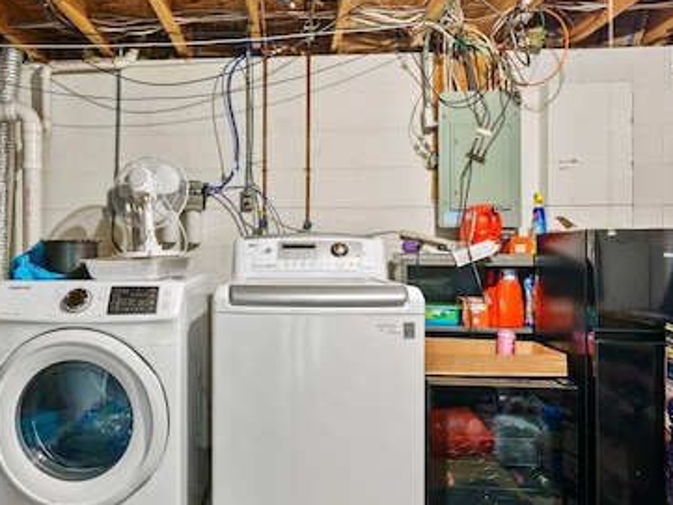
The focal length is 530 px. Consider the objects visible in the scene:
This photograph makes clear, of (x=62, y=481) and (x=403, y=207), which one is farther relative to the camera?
(x=403, y=207)

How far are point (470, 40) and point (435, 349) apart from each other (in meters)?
1.61

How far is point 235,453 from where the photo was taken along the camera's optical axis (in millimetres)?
1753

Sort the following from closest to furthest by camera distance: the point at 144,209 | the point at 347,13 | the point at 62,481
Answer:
the point at 62,481, the point at 144,209, the point at 347,13

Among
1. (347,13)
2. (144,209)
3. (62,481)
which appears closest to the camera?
(62,481)

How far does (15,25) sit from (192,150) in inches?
41.1

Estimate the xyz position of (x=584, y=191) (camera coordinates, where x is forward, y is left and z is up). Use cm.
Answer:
(289, -119, 30)

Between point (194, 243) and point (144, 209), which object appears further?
point (194, 243)

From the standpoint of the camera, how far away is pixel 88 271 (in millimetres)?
1915

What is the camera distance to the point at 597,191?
2.90 metres

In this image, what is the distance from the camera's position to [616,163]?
114 inches

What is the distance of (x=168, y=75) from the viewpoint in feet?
9.03

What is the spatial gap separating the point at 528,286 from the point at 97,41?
93.6 inches

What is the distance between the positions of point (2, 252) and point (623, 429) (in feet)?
8.97

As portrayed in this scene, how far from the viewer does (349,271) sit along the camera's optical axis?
223cm

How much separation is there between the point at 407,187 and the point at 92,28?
1757 millimetres

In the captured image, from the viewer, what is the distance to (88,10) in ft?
8.12

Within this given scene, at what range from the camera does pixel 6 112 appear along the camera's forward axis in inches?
95.3

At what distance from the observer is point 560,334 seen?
7.50 ft

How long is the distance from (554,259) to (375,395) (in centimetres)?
103

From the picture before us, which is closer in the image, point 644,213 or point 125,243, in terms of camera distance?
point 125,243

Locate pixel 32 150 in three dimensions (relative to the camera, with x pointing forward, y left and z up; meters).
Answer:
(2.49, 1.55, 0.52)

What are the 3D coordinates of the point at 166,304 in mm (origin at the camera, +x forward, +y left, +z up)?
(1719, 575, -176)
